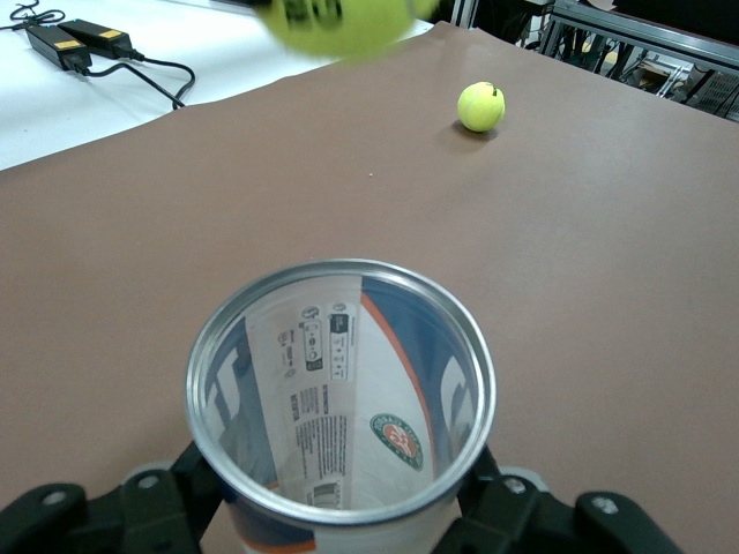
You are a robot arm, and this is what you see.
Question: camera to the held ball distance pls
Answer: 20.2 centimeters.

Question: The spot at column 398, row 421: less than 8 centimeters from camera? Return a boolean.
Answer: False

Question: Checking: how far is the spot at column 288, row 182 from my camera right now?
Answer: 50.8 centimeters.

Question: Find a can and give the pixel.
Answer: column 342, row 398

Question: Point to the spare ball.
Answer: column 482, row 107

